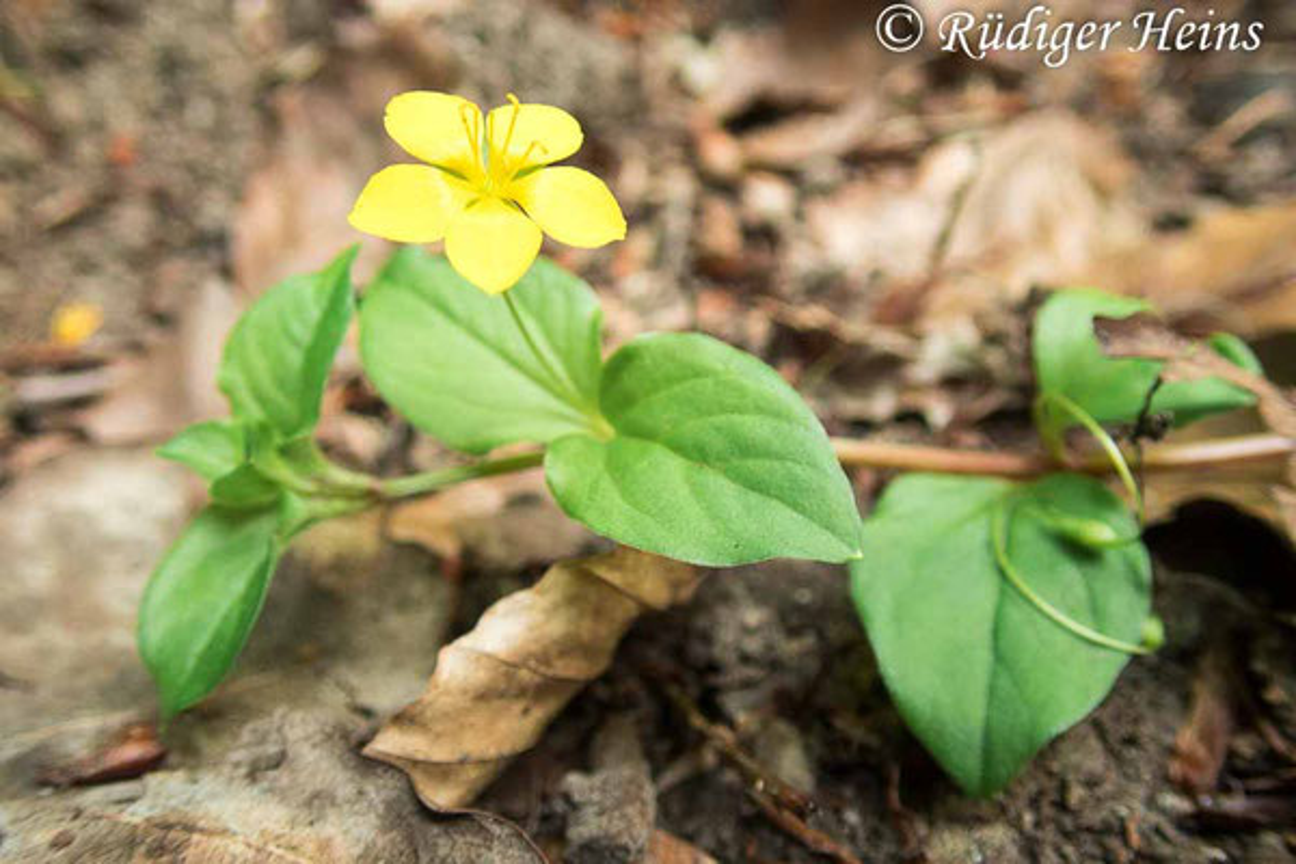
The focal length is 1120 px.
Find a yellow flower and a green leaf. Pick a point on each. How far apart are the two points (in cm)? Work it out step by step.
Yellow flower: pixel (487, 186), depth: about 5.4 cm
Green leaf: pixel (988, 623), depth: about 5.7 cm
Offset across the image: about 3.3 cm
Depth offset = 5.7 - 5.4 = 0.3 cm
Straight-line distance = sqrt(offset across the image^2 + depth offset^2) = sqrt(3.3^2 + 0.3^2) = 3.3 cm
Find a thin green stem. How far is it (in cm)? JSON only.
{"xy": [454, 476], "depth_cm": 6.2}
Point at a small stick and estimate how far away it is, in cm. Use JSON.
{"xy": [737, 752], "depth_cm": 5.9}
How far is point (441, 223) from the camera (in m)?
0.051
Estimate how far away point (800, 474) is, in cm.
5.0
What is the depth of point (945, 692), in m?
0.055
